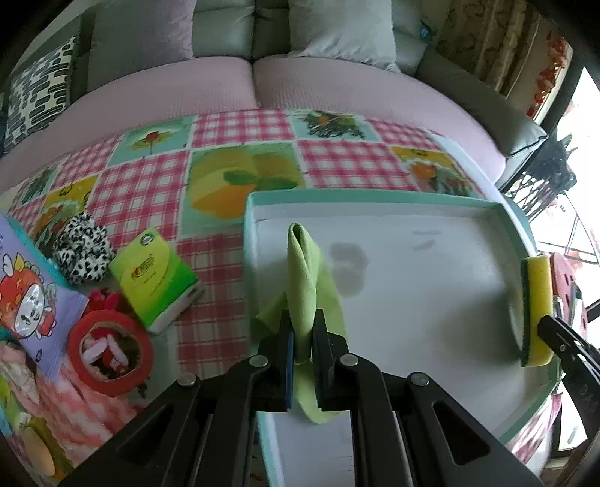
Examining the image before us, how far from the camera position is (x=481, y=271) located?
0.177 meters

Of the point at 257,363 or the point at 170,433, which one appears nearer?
the point at 170,433

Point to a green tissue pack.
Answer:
(158, 279)

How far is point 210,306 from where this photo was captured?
144 mm

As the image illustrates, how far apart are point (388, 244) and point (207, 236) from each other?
144 millimetres

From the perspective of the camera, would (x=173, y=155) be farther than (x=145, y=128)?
No

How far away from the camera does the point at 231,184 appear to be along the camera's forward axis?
198 mm

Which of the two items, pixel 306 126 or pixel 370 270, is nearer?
pixel 370 270

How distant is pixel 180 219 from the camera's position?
17.3cm

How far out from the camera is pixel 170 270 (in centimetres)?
12.8

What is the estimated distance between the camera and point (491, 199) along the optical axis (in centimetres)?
24.8

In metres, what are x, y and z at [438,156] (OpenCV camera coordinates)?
(0.212, -0.155, 0.278)

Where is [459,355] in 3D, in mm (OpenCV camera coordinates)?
(127, 77, 137)

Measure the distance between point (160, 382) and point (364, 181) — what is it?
9.80 inches

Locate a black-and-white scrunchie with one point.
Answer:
(81, 253)

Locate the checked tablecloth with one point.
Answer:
[240, 124]

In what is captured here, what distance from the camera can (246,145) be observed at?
9.06 inches

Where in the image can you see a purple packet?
(26, 285)

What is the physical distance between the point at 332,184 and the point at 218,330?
0.534 ft

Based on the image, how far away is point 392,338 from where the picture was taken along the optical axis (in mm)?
142

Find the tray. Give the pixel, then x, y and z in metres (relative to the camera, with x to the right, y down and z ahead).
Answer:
[375, 197], at (0.061, -0.048, 0.172)

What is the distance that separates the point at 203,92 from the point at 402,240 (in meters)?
0.416

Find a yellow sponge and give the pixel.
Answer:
(540, 311)
